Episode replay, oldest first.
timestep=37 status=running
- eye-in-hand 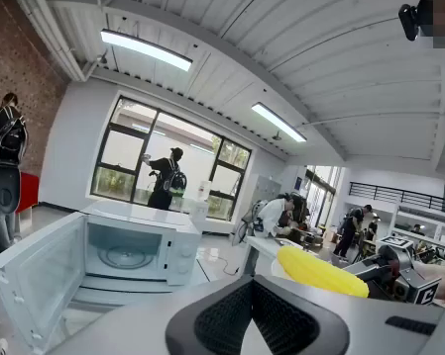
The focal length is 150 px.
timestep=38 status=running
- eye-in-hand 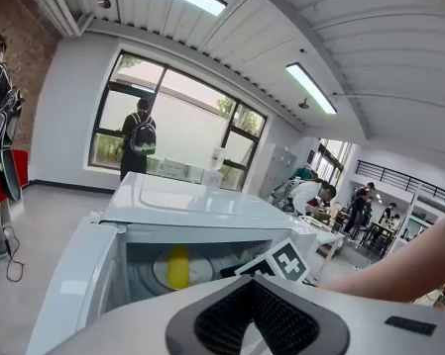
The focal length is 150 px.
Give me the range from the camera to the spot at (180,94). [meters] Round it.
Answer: 3.1
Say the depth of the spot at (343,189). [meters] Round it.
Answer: 5.1
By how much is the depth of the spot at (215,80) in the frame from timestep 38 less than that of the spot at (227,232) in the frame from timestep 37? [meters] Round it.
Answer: 0.9
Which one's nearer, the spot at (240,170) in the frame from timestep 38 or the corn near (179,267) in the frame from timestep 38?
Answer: corn near (179,267) in the frame from timestep 38
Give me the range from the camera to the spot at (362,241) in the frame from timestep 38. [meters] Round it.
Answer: 2.8
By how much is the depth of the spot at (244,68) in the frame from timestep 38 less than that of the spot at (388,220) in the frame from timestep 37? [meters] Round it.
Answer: 1.4
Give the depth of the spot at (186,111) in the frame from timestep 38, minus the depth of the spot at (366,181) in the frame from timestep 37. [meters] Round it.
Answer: -1.9
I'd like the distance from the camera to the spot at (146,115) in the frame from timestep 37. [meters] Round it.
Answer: 3.4
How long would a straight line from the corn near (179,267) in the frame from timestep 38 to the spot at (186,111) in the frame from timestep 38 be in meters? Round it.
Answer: 3.3
